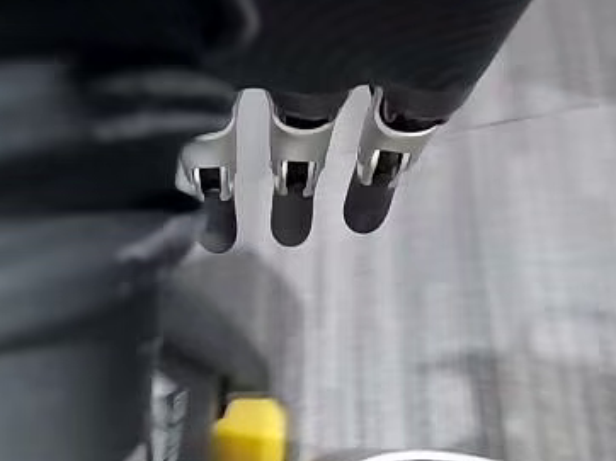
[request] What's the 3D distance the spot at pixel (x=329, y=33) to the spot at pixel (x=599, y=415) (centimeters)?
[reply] 58.2 cm
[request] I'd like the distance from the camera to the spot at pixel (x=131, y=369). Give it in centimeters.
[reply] 6.2 cm
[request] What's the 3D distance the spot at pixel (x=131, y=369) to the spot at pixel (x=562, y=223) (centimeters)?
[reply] 63.8 cm
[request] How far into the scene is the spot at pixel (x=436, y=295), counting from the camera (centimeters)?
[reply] 62.1 cm
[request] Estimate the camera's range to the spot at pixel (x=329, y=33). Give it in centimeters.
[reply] 6.7 cm
